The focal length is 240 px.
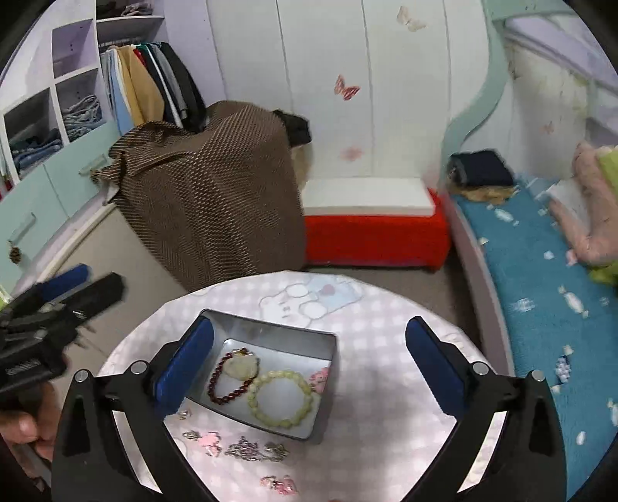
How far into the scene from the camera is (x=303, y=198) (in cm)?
113.8

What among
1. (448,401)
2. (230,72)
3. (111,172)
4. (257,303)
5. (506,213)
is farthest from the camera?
(230,72)

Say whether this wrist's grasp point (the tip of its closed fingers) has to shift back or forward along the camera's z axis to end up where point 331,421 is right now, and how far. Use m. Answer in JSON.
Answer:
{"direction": "forward", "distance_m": 0.057}

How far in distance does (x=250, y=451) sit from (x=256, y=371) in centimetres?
9.0

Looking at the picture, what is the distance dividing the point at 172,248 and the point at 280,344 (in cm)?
73.8

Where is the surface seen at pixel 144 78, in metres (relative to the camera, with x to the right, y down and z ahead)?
(-0.683, -0.717, 0.607)

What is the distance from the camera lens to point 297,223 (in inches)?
39.53

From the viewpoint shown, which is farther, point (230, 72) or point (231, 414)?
point (230, 72)

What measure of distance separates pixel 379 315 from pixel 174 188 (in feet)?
1.972

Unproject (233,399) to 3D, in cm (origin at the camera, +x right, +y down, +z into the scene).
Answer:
(-8.0, 15.9, 21.1)

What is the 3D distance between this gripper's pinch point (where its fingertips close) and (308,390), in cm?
13.2

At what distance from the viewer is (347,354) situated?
23.9 cm

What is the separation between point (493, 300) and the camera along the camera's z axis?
558mm

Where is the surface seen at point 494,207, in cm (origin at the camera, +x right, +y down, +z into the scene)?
(83.4, -19.9, 82.0)

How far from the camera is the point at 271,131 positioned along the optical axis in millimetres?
752

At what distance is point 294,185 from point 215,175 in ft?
1.432

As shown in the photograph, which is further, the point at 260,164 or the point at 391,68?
the point at 391,68

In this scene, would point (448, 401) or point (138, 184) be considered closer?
point (448, 401)

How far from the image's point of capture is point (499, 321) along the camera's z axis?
0.502m

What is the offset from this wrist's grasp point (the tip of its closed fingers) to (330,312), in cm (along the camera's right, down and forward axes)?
(2.5, 3.8, 15.5)

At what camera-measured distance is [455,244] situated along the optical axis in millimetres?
928

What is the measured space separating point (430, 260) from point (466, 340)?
0.973 meters

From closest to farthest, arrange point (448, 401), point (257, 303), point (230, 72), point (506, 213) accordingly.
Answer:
point (448, 401), point (257, 303), point (506, 213), point (230, 72)

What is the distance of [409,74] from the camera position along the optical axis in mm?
811

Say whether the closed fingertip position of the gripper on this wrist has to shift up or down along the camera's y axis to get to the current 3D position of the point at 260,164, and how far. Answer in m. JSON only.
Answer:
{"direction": "up", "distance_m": 0.314}

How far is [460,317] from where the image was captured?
2.993 feet
